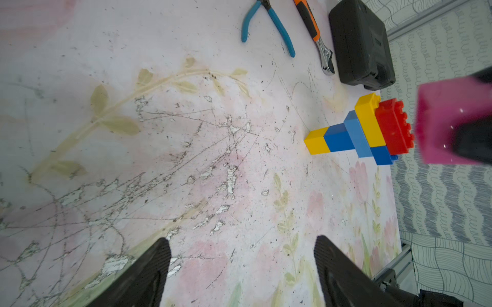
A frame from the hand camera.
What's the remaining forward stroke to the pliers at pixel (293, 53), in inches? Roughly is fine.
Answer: About 12 inches along the axis.
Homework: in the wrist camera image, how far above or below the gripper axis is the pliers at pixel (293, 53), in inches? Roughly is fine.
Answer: 4 inches up relative to the gripper axis.
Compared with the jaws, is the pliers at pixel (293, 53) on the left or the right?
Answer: It's right for the pliers at pixel (293, 53).
